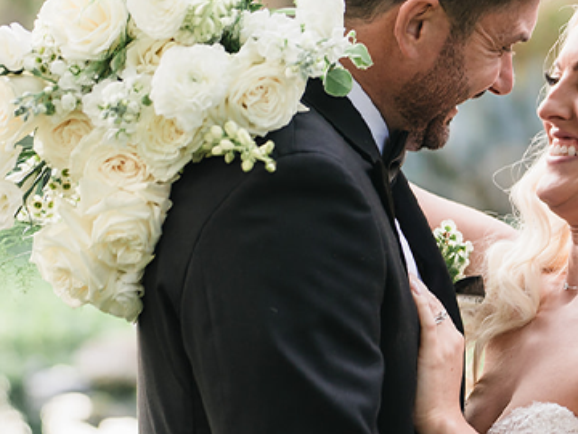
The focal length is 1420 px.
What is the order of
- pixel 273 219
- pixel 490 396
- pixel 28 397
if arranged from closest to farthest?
pixel 273 219, pixel 490 396, pixel 28 397

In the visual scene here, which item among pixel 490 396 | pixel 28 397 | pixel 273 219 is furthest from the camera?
pixel 28 397

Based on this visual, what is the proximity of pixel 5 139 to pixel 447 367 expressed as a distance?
70 cm

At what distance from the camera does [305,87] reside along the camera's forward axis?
6.46 feet

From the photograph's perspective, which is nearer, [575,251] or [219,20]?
[219,20]

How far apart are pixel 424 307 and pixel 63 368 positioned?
7683mm

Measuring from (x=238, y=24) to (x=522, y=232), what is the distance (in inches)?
46.0

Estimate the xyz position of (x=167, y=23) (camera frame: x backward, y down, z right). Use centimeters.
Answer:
(-186, -25, -16)

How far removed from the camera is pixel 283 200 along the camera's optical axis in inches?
70.9

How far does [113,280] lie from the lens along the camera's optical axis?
1929 millimetres

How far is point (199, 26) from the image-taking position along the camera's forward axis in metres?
1.89

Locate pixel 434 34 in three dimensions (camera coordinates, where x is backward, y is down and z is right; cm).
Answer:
(-198, -26, 20)

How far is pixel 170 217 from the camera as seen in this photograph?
1895mm

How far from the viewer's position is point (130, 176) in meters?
1.89

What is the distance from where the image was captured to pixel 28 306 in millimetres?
11196

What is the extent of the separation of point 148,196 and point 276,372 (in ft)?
1.00

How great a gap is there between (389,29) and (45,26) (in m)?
0.47

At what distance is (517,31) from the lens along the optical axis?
202 centimetres

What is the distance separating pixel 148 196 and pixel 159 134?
83mm

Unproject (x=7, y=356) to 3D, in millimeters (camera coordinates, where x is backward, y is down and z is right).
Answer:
(-10053, 949, -1921)

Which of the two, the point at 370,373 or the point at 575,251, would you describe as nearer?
the point at 370,373

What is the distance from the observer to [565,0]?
1681 cm

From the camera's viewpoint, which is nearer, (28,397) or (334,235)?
(334,235)
